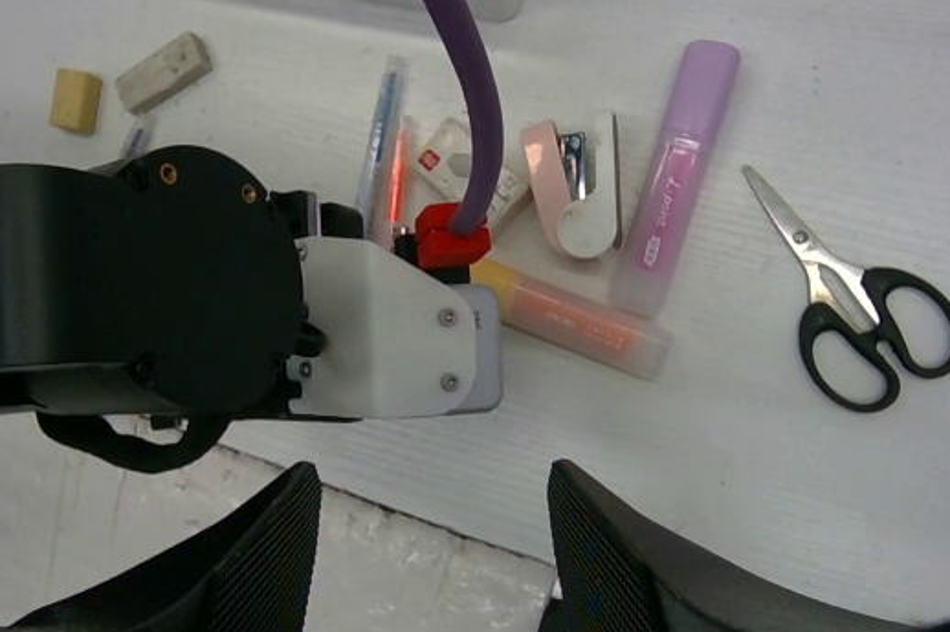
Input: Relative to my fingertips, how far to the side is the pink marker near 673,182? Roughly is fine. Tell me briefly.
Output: Close to 10 cm to the right.
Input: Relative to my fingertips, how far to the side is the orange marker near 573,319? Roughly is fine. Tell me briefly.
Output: Close to 6 cm to the right.
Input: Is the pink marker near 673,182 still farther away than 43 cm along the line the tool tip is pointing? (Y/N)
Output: N
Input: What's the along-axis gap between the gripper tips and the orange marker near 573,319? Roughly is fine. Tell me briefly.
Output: Roughly 14 cm ahead of the tips.
